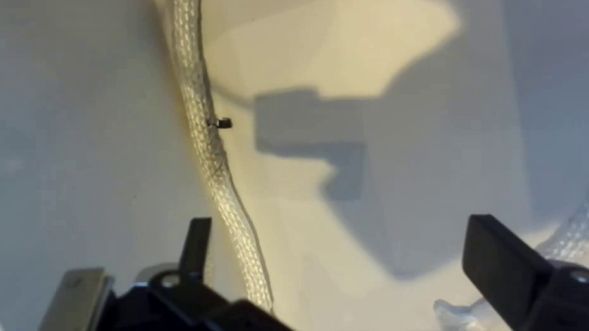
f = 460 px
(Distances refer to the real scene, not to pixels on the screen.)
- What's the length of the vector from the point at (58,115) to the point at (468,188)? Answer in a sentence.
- It comes to 7.7 in.
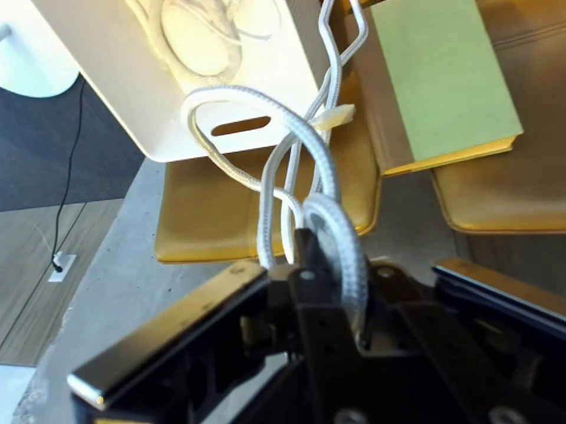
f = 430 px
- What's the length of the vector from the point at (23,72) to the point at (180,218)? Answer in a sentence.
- It comes to 55.2 in.
